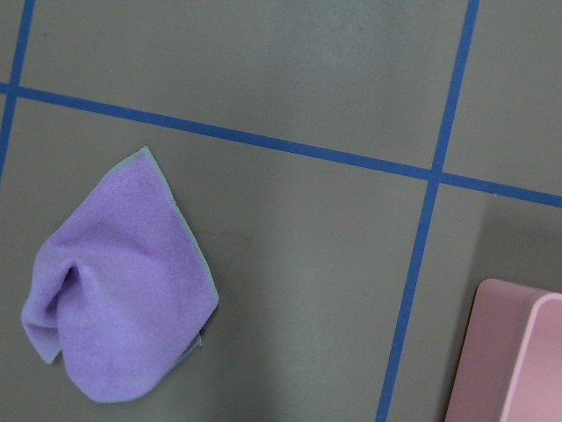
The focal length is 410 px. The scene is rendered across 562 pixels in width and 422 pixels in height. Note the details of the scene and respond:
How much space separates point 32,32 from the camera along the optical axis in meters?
0.370

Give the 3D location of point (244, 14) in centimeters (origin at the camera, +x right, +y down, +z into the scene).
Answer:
(-3.3, -17.7, 36.7)

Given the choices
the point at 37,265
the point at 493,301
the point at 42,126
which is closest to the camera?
the point at 493,301

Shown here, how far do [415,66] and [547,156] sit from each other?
5.75 inches

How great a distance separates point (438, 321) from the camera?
0.374 m

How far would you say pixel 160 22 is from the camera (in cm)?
36.8

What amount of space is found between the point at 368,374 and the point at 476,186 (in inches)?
7.88

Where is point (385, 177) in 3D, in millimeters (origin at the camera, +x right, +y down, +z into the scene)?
(96, -30, 371)

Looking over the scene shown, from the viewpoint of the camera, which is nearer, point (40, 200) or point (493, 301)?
point (493, 301)

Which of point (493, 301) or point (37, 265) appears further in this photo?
point (37, 265)

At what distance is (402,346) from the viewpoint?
0.376 meters

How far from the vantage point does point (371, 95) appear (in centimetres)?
36.8

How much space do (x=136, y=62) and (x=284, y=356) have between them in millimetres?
303

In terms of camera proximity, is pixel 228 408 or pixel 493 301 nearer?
pixel 493 301

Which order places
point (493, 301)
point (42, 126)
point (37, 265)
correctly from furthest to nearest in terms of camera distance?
1. point (42, 126)
2. point (37, 265)
3. point (493, 301)

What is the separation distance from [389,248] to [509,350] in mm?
128

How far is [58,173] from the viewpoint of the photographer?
0.376m

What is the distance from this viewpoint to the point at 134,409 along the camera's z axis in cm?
38.3

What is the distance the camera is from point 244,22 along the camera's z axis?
0.367 metres

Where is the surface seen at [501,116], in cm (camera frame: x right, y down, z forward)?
(20.1, -8.5, 36.8)

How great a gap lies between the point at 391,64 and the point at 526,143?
0.143 metres

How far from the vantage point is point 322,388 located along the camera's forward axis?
379mm

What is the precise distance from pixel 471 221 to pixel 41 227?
1.307ft
